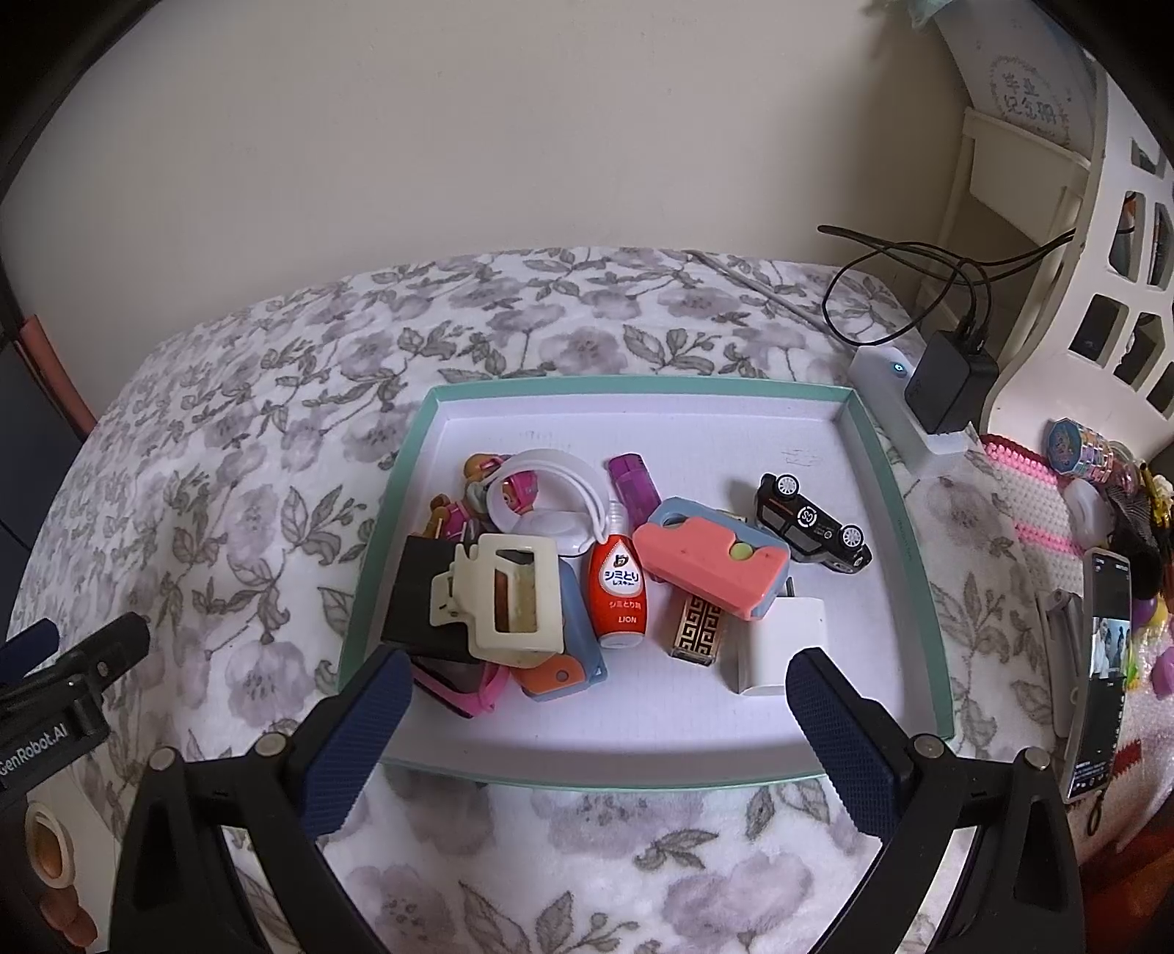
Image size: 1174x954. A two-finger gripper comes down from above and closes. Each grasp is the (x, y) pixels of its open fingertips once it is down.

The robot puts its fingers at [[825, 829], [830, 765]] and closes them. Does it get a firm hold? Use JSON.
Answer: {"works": false, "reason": "slips"}

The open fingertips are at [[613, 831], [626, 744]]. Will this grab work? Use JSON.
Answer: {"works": true}

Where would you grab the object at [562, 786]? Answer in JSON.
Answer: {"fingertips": [[599, 814], [601, 760]]}

